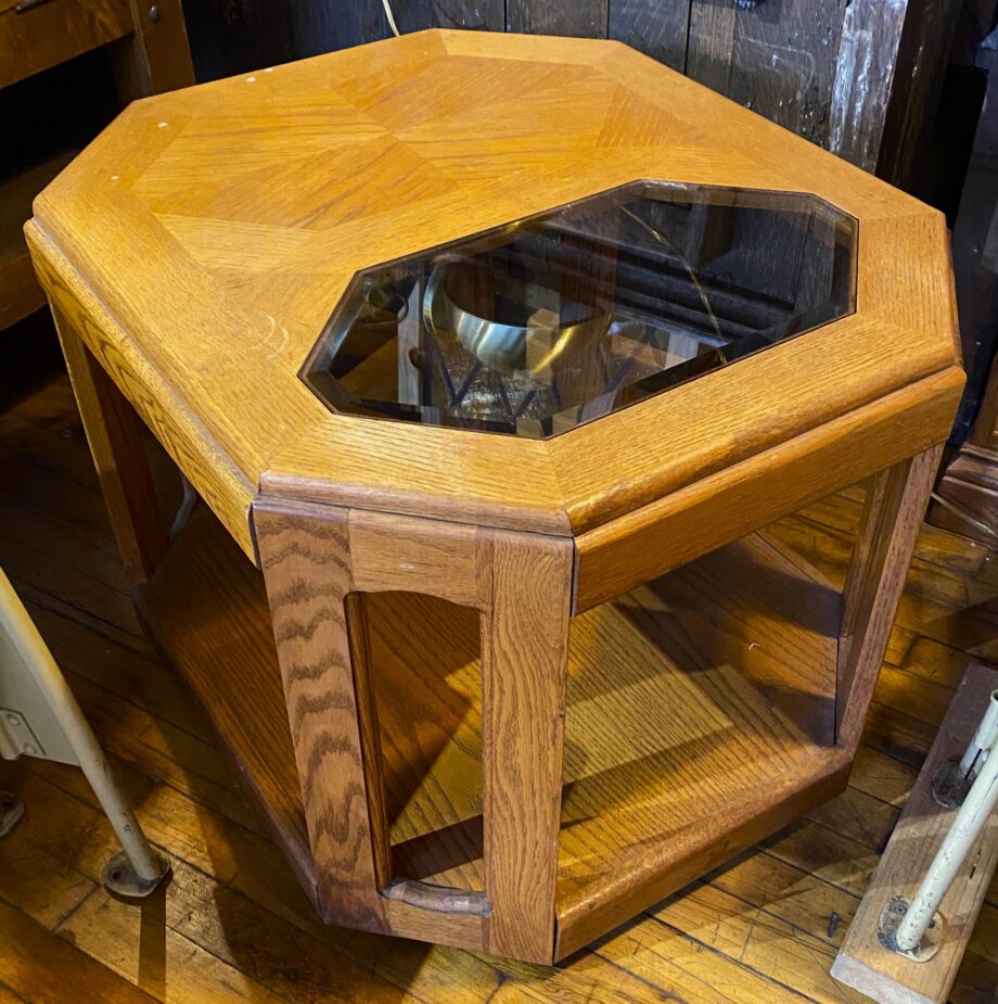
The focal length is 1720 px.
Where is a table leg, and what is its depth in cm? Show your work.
Location: (348, 712)
Endpoints: (374, 513), (478, 947)
Size in pixels = √((478 − 374)² + (947 − 513)²) = 446 px
Actual size ≈ 28.8 cm
Depth = focal length × actual size / size in pixels = 1720 × 28.8 / 446 = 111.1 cm
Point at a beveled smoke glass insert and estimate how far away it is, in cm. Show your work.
Location: (584, 308)
Endpoints: (302, 373), (853, 243)
Size in pixels = √((853 − 302)² + (373 − 243)²) = 566 px
Actual size ≈ 39.9 cm
Depth = focal length × actual size / size in pixels = 1720 × 39.9 / 566 = 121.3 cm
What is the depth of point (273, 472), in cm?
104.5
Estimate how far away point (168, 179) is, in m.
1.304
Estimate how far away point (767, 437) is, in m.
1.076
